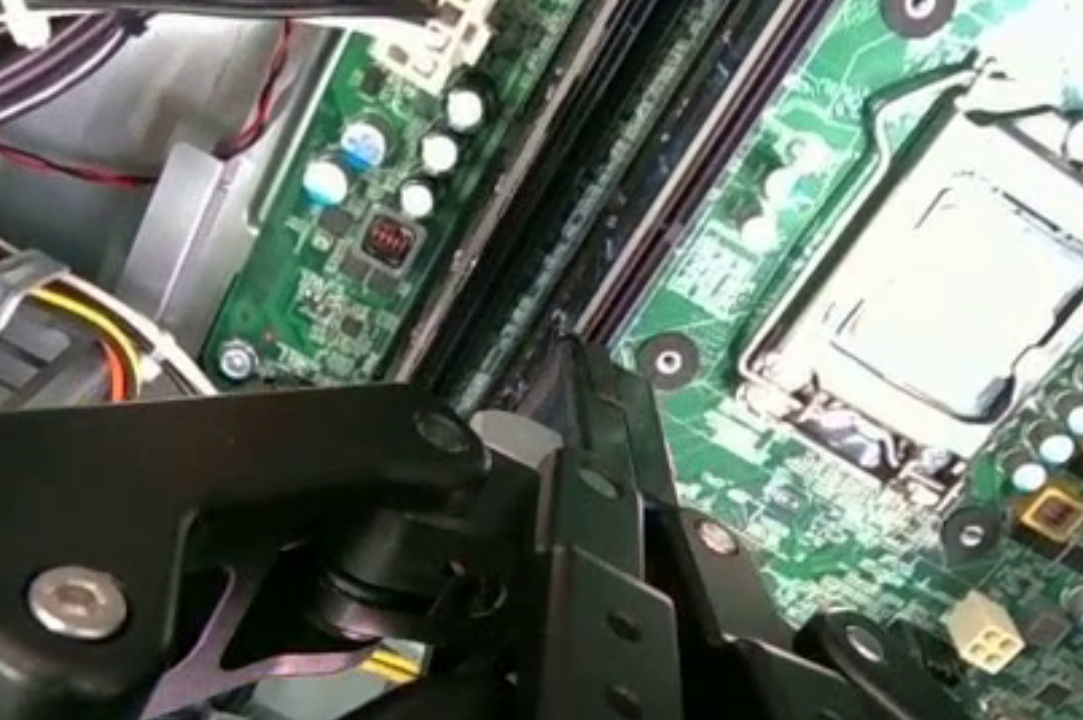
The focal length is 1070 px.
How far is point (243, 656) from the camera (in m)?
0.104
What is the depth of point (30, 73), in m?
0.143
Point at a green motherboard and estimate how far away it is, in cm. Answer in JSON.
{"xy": [1001, 337], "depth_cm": 19.5}
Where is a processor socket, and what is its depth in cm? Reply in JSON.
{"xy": [987, 251], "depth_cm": 18.8}
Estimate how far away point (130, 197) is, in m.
0.213
